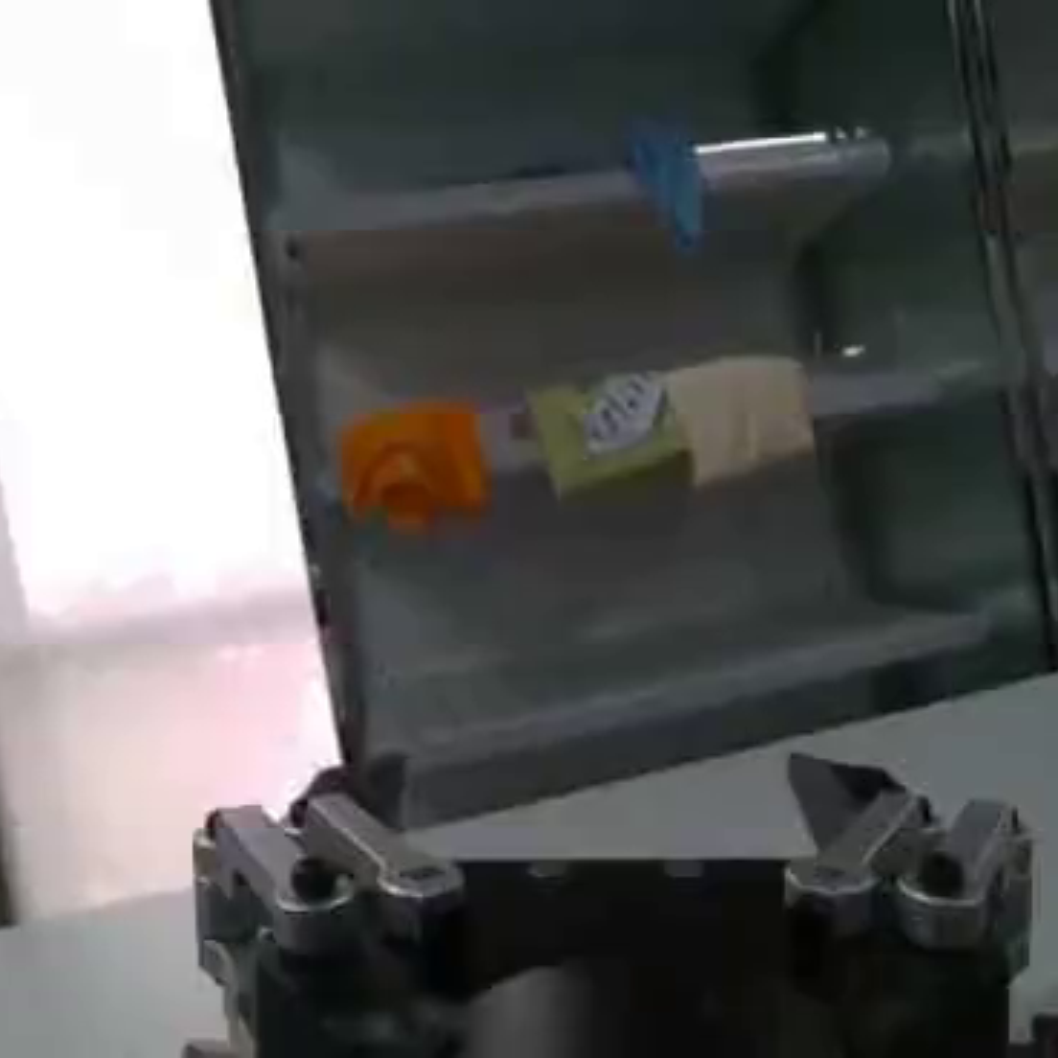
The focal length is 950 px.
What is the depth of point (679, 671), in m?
1.333
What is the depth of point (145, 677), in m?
1.722
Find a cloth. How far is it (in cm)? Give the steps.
Location: (740, 398)
Endpoints: (728, 360), (759, 465)
Size in the image = sqrt((759 - 728)^2 + (465 - 360)^2) = 109 px
Physical size: about 15.0 cm
Depth = focal length * physical size / size in the image = 950 * 15.0 / 109 = 130.7 cm
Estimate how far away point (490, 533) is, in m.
1.598
